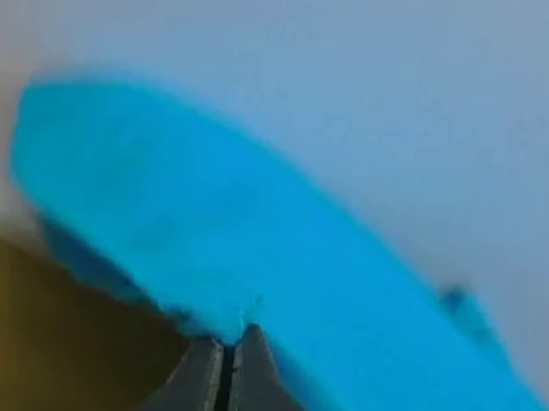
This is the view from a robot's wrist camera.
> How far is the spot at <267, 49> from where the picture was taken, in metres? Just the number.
0.498
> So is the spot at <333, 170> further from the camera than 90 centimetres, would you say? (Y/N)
N.
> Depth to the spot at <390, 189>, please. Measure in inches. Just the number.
21.9
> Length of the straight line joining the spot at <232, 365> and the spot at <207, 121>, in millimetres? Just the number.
432
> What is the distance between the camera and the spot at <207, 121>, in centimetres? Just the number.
54.0
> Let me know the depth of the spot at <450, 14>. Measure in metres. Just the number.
0.465
